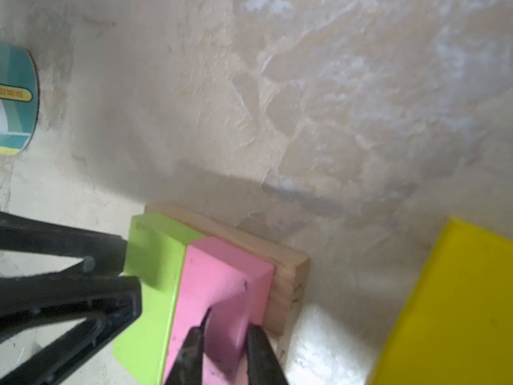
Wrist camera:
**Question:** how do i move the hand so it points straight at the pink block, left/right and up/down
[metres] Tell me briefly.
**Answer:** You'd go 0.001 metres right and 0.018 metres up.

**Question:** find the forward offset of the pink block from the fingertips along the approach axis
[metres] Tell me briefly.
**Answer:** Approx. 0.009 metres.

